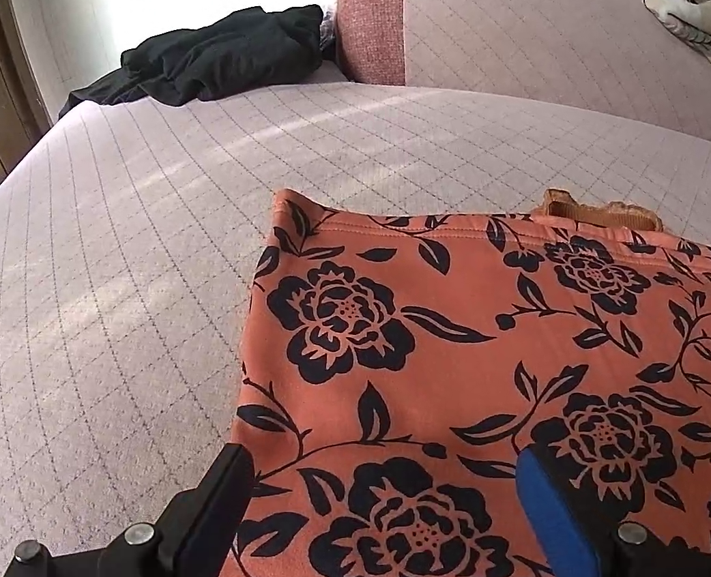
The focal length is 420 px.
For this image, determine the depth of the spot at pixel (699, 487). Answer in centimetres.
13.0 cm, roughly.
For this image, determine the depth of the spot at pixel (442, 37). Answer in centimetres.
48.6 cm, roughly.
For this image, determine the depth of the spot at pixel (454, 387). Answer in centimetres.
18.4 cm, roughly.
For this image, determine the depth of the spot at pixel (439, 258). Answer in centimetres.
24.3 cm, roughly.
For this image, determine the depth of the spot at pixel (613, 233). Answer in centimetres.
26.3 cm, roughly.
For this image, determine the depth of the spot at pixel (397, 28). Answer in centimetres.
49.1 cm, roughly.
